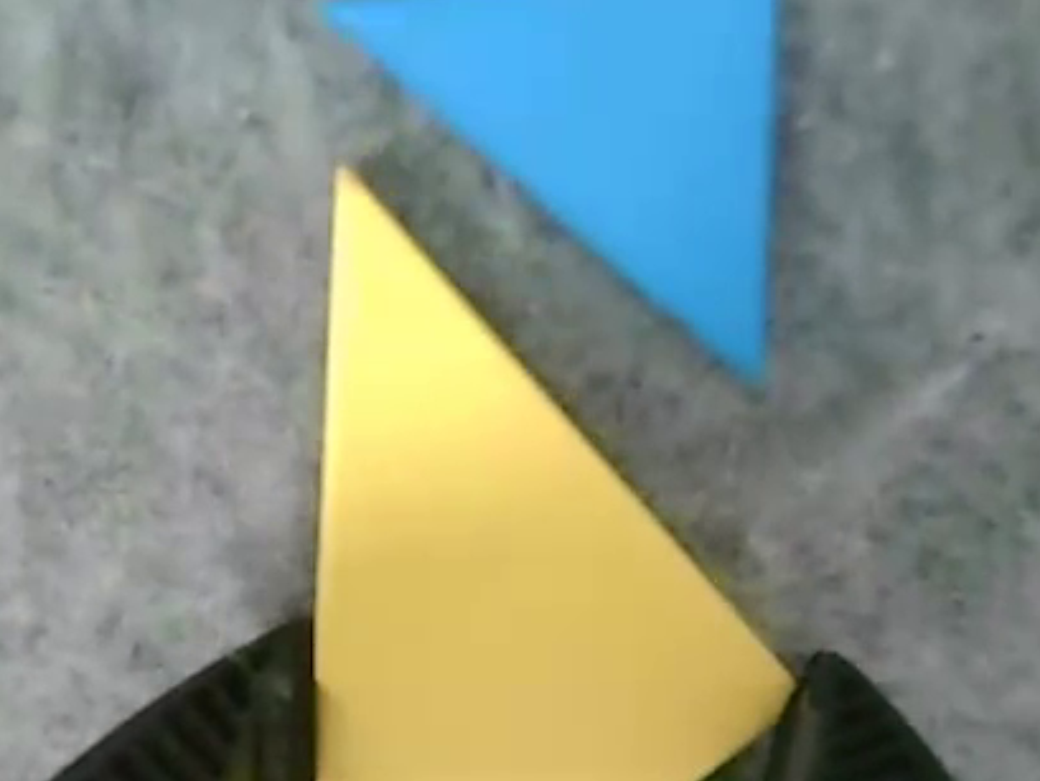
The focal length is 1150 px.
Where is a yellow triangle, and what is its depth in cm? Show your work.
Location: (532, 670)
Edge pixels: (316, 615), (753, 634)
Span in the image = sqrt((753 - 316)^2 + (634 - 615)^2) = 437 px
True span: about 8.6 cm
Distance from the camera = focal length * true span / span in the image = 1150 * 8.6 / 437 = 22.6 cm
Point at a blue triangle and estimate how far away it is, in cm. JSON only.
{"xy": [611, 85], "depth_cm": 19.3}
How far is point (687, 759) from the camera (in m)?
0.236
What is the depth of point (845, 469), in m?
0.226
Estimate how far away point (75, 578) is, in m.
0.237
